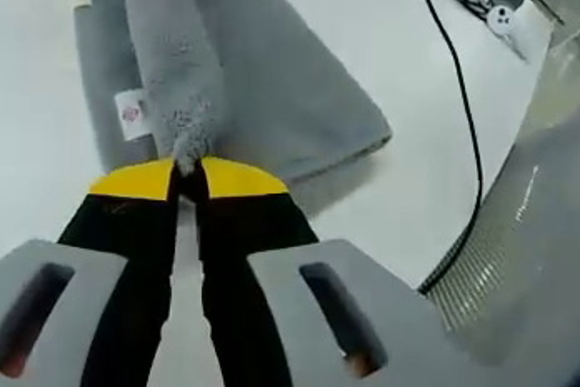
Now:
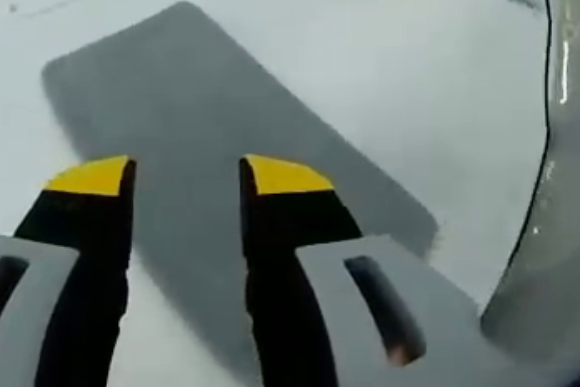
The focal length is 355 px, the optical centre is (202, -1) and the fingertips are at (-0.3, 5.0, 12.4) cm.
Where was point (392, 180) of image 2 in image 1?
[352, 79]
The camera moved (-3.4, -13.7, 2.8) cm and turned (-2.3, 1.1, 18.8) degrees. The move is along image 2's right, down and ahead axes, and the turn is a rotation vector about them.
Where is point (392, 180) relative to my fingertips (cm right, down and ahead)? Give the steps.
Match in image 1: (352, 79)
Lens distortion: too large to triangulate
Depth by eye ≈ 24.3 cm
Right of the camera ≈ 16.3 cm
Down from the camera ≈ 15.6 cm
From the fingertips = (right, down, depth) − fingertips = (16.3, 15.6, 24.3) − (-0.3, 5.0, 12.4) = (16.6, 10.6, 11.9) cm
Is that point where the fingertips would close? no
